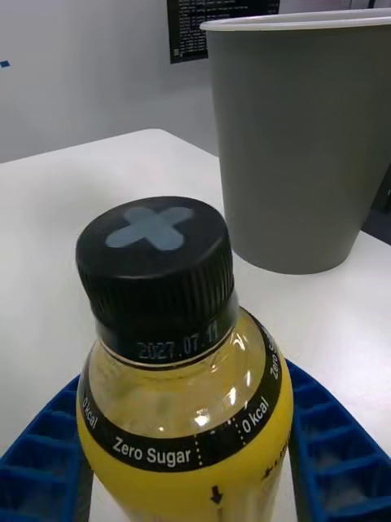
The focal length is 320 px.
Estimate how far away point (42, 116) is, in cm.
138.8
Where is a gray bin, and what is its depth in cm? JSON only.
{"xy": [300, 147], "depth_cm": 26.0}
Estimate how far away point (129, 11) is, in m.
1.37
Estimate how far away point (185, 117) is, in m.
1.77
